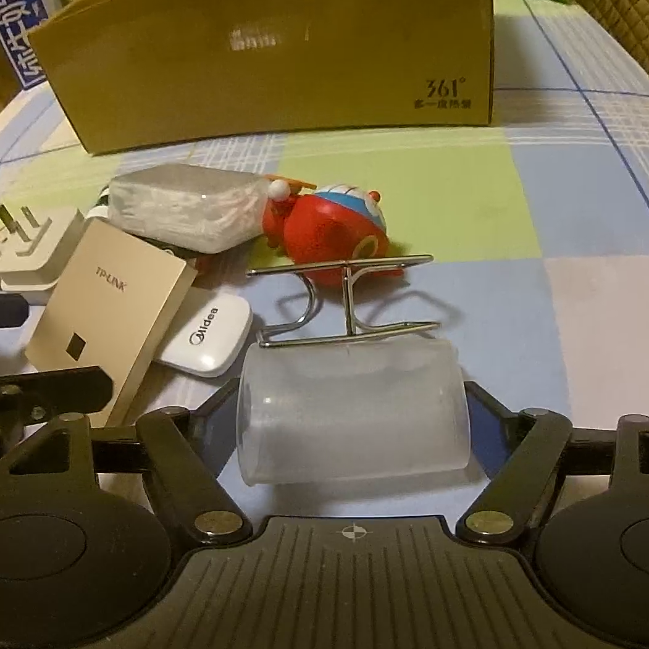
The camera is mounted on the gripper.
Keeping the red toy where it is, which way must the white charger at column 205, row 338 be moved to reach it, right or left? Answer in JSON.
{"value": "right"}
To move the cardboard box at column 342, row 17 onto the spot where the white charger at column 205, row 338 is, which way and how far in camera left/right, up/down and forward/back? Use mm. Positive means right and up and forward. Answer in JSON.
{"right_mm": -57, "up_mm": -175, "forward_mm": -47}
In the photo, is the white charger further right or further left than the frosted plastic cup? Answer in JSON.
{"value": "left"}
